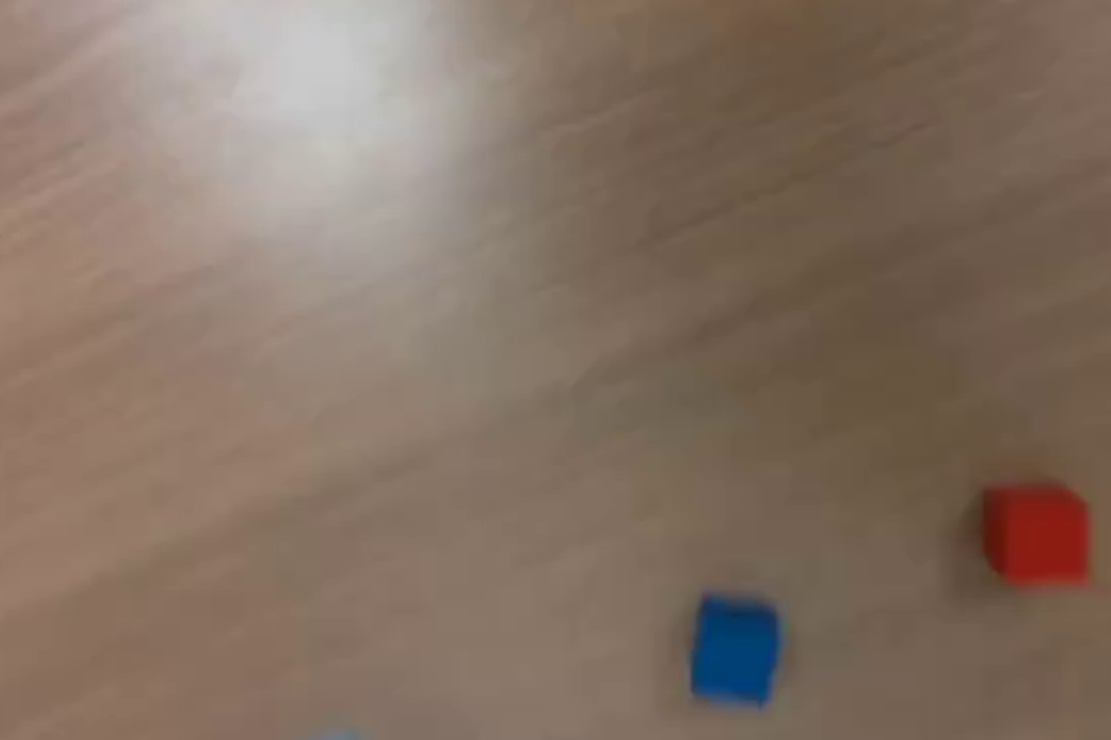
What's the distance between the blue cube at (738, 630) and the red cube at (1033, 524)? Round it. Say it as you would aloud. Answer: ten centimetres
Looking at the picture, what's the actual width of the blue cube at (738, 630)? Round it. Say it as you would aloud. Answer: three centimetres
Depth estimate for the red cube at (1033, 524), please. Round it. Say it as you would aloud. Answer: thirty-eight centimetres
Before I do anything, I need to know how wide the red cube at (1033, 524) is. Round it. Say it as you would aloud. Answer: three centimetres
